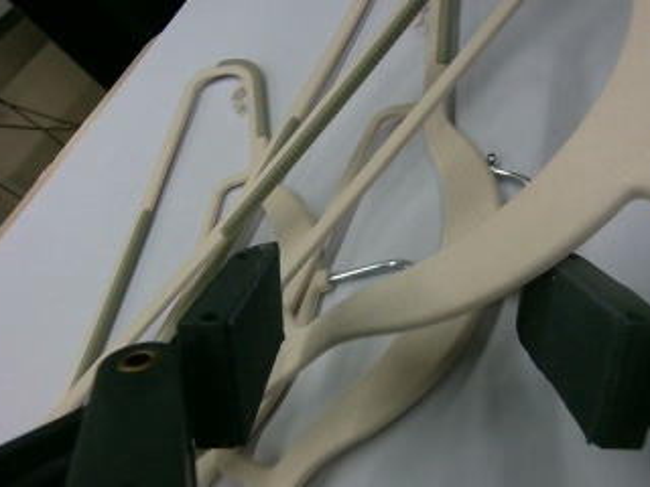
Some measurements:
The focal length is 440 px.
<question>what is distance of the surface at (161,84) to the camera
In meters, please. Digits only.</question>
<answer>0.383</answer>
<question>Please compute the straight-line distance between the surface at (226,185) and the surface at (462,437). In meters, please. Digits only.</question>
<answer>0.170</answer>
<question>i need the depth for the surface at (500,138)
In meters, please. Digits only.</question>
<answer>0.160</answer>
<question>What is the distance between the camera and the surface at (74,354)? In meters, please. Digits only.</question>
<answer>0.225</answer>
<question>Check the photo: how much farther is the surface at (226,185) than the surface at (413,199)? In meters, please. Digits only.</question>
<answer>0.068</answer>
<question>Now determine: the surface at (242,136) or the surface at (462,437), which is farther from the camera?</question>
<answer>surface at (242,136)</answer>
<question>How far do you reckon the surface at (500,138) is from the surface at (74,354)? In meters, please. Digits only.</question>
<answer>0.220</answer>
